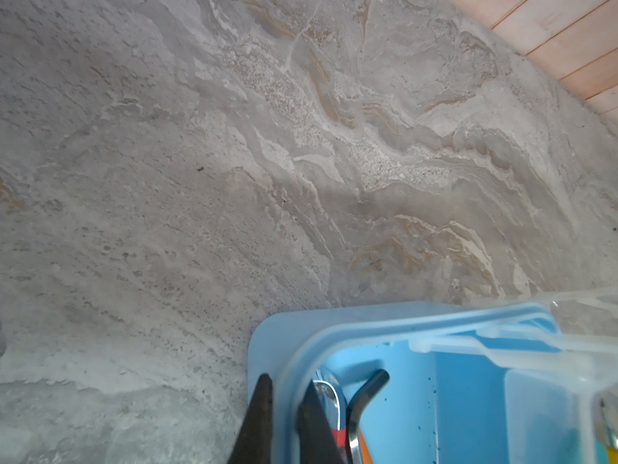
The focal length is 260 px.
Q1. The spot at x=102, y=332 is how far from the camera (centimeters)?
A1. approximately 11 centimeters

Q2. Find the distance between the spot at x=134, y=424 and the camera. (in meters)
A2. approximately 0.11 meters

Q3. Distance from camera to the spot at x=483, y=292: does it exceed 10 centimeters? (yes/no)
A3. yes

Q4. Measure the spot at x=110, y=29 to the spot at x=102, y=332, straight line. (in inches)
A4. approximately 6 inches

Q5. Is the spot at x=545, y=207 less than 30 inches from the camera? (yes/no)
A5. yes

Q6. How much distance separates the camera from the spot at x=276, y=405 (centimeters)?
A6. approximately 8 centimeters

